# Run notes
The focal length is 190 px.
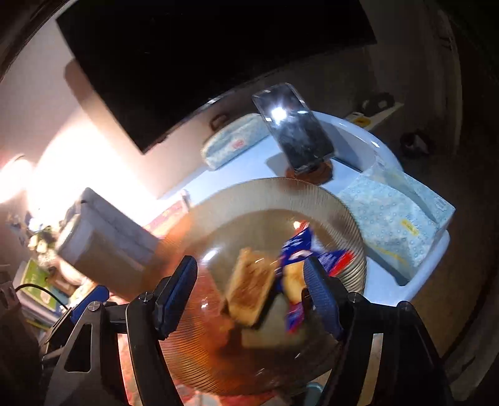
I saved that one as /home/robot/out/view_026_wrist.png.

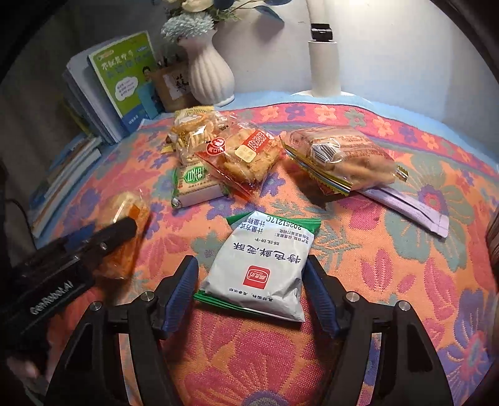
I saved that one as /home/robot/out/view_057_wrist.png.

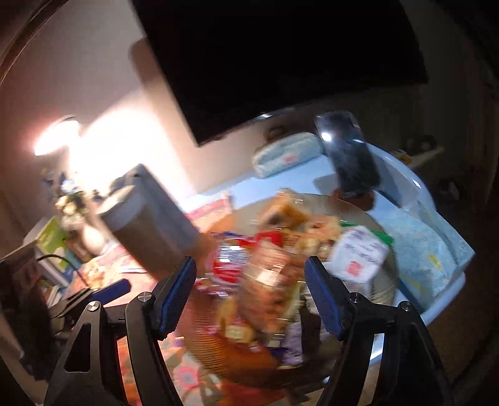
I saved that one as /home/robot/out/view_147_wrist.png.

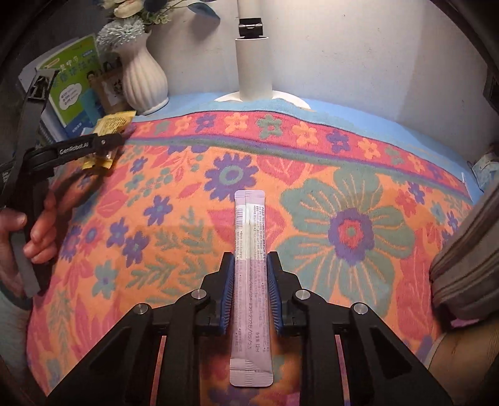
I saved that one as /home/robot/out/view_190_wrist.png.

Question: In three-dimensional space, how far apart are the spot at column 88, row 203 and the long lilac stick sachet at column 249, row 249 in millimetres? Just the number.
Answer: 205

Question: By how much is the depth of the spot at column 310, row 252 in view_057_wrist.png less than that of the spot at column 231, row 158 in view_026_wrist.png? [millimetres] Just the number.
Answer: 375

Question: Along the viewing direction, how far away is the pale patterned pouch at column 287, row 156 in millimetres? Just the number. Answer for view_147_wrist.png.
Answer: 500

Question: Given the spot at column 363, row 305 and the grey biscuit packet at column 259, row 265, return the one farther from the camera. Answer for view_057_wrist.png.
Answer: grey biscuit packet at column 259, row 265

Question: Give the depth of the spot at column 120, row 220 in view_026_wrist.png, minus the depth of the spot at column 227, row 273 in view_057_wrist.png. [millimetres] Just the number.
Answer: 157

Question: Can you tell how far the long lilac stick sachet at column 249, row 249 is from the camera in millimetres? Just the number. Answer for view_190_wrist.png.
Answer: 123

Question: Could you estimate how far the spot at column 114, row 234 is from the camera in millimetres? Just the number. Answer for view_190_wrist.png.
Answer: 146

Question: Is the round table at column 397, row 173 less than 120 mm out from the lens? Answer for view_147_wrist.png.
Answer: No

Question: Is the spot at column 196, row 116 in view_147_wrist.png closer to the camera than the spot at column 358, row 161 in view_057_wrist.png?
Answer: No

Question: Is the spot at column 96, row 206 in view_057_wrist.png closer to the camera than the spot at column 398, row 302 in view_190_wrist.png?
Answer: No

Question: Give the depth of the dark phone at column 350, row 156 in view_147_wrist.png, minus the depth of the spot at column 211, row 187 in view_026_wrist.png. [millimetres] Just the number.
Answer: -177

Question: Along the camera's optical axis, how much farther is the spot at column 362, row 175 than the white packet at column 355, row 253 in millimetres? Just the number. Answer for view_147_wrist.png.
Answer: 113

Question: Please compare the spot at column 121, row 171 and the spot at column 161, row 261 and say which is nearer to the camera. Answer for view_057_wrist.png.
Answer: spot at column 161, row 261

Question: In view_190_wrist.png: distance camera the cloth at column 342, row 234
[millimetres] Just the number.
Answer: 129

